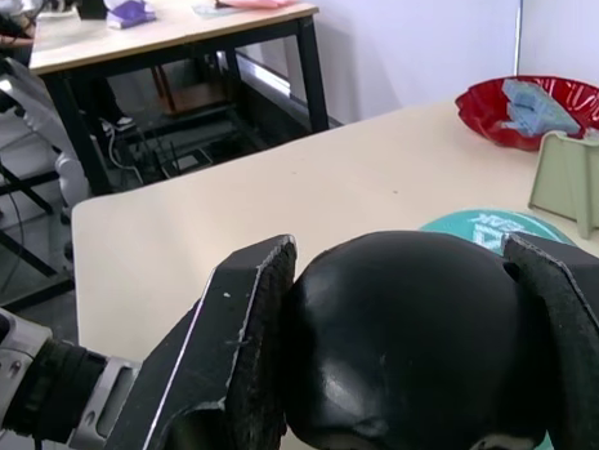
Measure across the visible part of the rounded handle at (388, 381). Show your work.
True size ≈ 4.1 cm
Endpoints: (284, 381), (555, 381)
Size in the image = 555 - 284 = 271 px
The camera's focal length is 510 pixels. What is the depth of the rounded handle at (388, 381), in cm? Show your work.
Depth = focal length * true size / size in the image = 510 * 4.1 / 271 = 7.7 cm
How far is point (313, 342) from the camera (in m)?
0.075
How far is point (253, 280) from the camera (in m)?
0.075
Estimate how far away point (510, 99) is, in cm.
80.5
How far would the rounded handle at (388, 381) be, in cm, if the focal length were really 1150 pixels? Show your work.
Depth = focal length * true size / size in the image = 1150 * 4.1 / 271 = 17.4 cm
